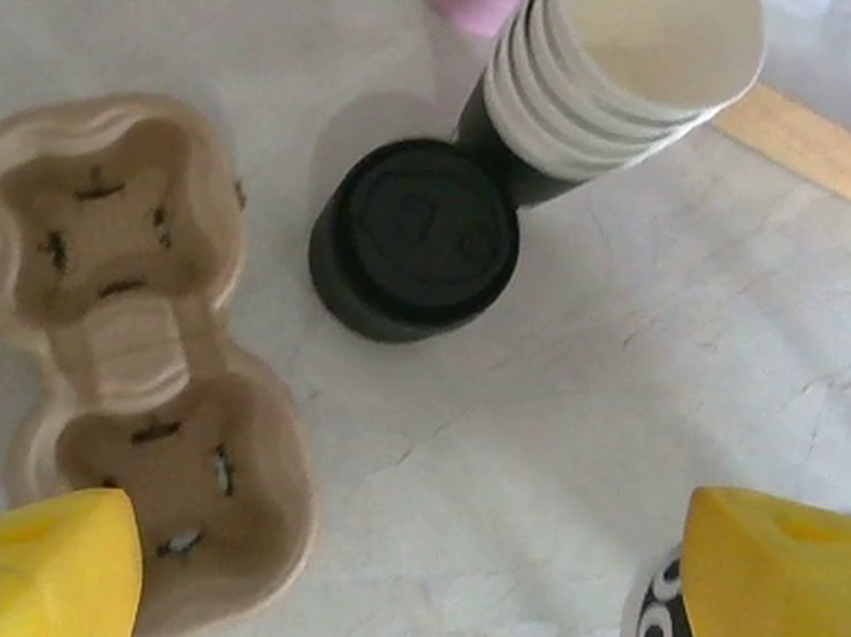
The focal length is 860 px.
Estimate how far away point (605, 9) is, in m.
0.323
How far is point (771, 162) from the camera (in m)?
0.531
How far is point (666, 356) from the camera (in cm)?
47.5
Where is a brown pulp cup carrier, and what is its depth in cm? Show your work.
Pixel: (129, 341)
Opposite edges: (65, 102), (197, 627)
Size in pixels = sqrt((197 - 65)**2 + (627 - 102)**2) = 541 px
Real size ~ 21.3 cm
Distance from the camera = focal length * real size / size in pixels = 860 * 21.3 / 541 = 33.9 cm
